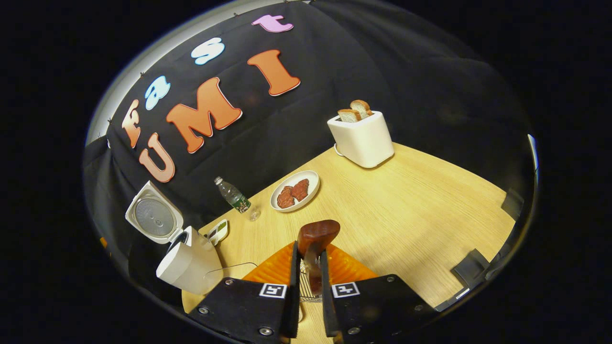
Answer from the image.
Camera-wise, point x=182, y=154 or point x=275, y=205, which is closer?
point x=275, y=205
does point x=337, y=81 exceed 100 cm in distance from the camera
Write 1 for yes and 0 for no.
0
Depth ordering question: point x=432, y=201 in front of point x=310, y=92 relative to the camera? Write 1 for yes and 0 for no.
1
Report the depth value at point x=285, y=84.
around 59.0 cm
